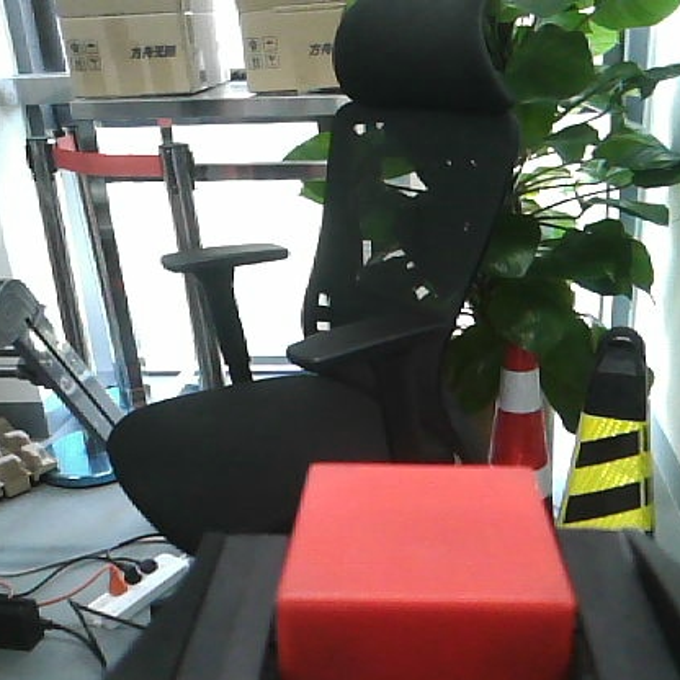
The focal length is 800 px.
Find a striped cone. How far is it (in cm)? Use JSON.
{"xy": [518, 429], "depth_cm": 159.5}
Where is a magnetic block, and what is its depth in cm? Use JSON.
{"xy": [429, 600], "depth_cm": 8.0}
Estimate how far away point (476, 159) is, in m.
1.22
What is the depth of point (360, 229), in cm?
144.6
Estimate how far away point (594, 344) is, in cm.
163.0
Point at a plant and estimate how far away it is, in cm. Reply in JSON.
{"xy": [559, 244], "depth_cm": 153.6}
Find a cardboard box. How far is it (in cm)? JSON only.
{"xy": [141, 53], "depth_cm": 164.7}
